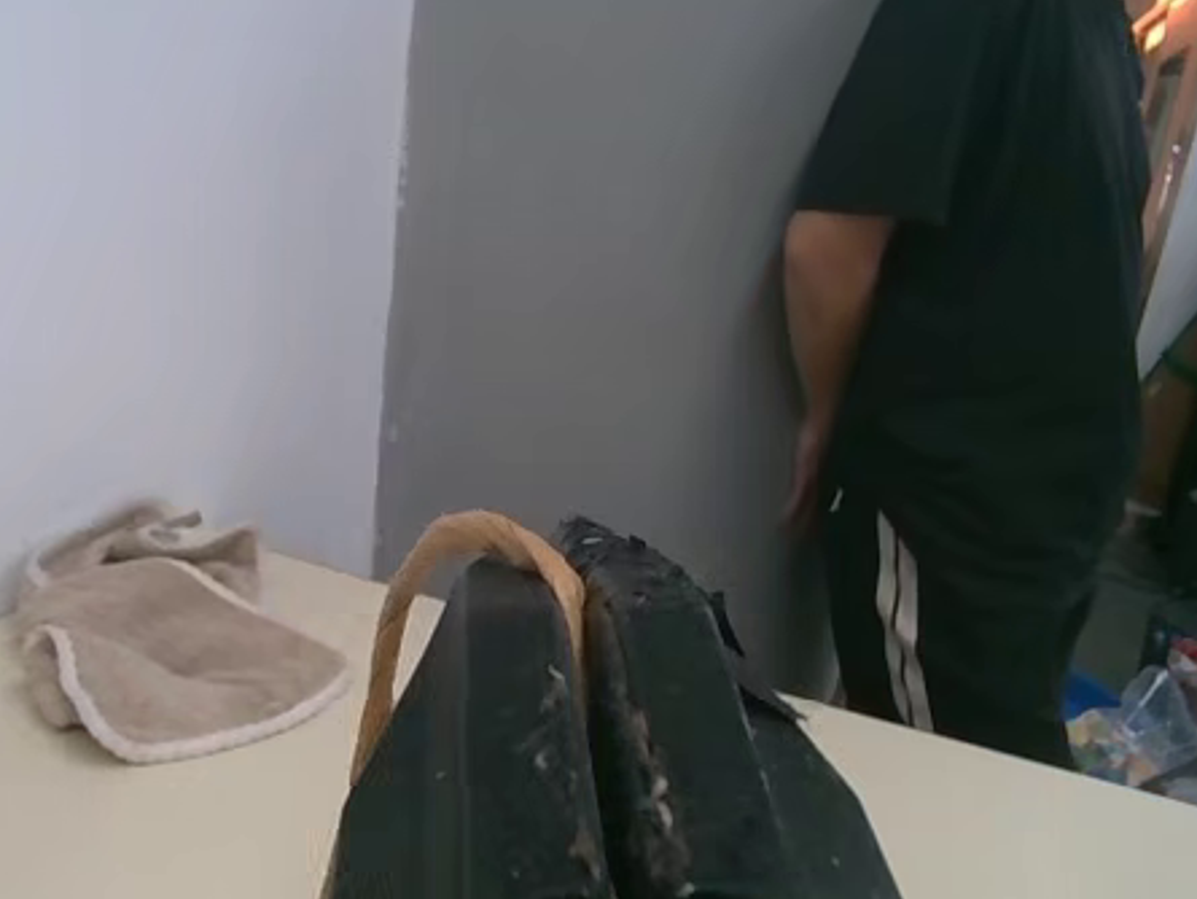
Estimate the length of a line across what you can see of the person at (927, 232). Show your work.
Real size ≈ 29.5 cm
Endpoints: (795, 197), (1138, 290)
Size in the image = √((1138 − 795)² + (290 − 197)²) = 355 px
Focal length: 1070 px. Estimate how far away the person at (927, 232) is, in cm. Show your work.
Distance = focal length × real size / size in the image = 1070 × 29.5 / 355 = 88.9 cm
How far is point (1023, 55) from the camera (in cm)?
82.7
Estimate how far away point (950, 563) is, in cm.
93.4
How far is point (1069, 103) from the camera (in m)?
0.833
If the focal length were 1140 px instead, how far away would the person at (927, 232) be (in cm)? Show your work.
Distance = focal length × real size / size in the image = 1140 × 29.5 / 355 = 94.7 cm
